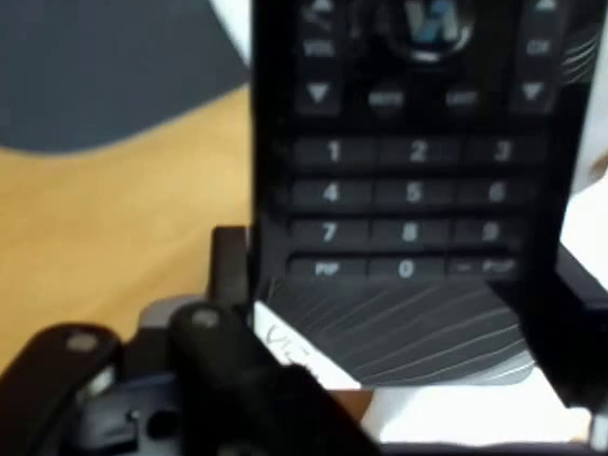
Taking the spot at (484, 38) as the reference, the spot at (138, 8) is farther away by 16 cm.
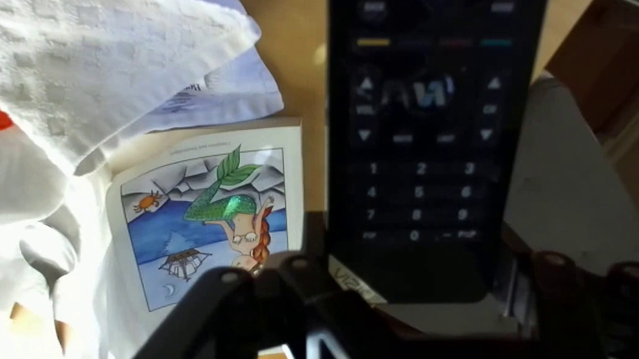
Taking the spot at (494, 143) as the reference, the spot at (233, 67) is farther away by 16 cm.
